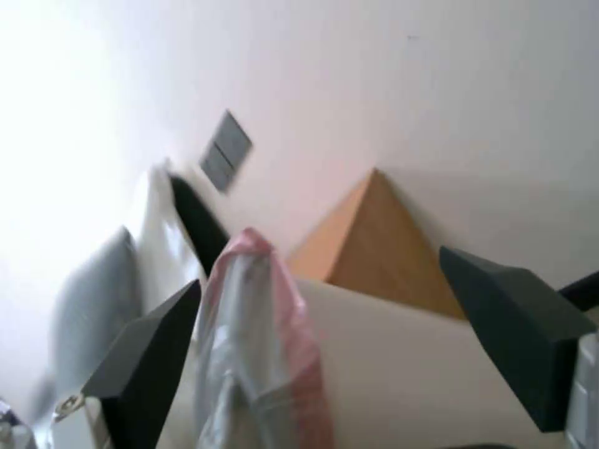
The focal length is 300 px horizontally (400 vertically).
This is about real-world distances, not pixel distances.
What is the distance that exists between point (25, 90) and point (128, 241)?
71.2cm

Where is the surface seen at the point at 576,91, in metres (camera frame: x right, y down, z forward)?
(0.443, -0.163, 0.486)

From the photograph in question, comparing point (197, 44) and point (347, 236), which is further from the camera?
point (197, 44)

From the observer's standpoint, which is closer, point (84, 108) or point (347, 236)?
point (347, 236)

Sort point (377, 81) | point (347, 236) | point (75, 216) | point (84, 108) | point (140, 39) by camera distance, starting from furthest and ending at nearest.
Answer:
point (75, 216)
point (84, 108)
point (140, 39)
point (377, 81)
point (347, 236)

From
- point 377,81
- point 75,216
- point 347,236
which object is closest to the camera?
point 347,236

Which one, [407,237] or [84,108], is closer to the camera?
[407,237]

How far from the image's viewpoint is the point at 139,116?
912 mm

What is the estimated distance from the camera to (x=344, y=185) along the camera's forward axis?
28.49 inches

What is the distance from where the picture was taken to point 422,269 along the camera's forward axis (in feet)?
1.97

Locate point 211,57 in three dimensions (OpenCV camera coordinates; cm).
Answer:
(-21.8, -31.0, 73.8)

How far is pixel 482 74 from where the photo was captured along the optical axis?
529mm

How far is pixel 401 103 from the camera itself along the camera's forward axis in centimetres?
60.2

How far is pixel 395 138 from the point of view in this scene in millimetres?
632

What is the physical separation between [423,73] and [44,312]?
1821mm

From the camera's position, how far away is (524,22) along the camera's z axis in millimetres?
480

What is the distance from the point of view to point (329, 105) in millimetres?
664

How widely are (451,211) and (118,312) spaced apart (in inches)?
31.15

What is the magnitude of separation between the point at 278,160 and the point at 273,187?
0.06 m

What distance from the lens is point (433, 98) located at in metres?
0.57

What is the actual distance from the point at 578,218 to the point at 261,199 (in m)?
0.68

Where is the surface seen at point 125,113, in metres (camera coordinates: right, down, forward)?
(-0.537, -0.262, 0.928)

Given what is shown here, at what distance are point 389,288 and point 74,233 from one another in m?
1.38
